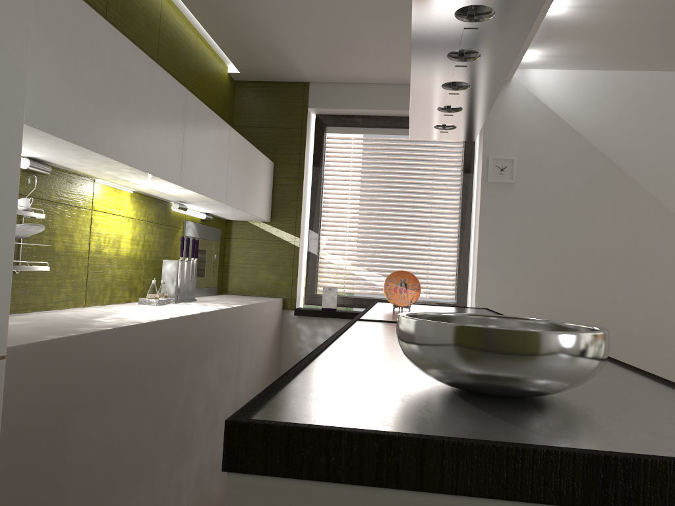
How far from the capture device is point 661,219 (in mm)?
3845

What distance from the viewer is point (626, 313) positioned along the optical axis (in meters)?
3.85

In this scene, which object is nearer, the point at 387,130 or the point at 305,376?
the point at 305,376

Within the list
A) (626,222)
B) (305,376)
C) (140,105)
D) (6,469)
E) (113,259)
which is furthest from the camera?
(626,222)

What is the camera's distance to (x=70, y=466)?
5.19 feet

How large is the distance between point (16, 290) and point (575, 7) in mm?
2944

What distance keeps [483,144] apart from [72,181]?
106 inches

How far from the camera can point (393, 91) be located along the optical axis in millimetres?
4200

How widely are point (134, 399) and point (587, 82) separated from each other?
349 centimetres

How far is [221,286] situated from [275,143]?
3.65 feet

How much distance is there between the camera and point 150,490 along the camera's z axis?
211cm

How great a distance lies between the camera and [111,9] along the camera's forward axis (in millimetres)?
2543

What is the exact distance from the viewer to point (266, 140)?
169 inches

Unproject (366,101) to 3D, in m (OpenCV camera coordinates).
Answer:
(0.21, -1.10, 4.22)

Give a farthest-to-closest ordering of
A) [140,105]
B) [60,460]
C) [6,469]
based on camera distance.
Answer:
1. [140,105]
2. [60,460]
3. [6,469]

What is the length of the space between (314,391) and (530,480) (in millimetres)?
319

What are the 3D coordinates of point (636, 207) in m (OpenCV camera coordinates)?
(1.98, -0.30, 3.87)

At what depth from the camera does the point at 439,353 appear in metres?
0.79

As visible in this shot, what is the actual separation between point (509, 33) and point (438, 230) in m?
2.74

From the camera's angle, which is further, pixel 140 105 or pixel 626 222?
pixel 626 222

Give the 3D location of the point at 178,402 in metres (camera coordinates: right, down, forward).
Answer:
(-0.63, 0.60, 2.33)

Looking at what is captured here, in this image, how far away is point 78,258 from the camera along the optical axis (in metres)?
2.39

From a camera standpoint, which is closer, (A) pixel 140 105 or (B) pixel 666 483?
(B) pixel 666 483
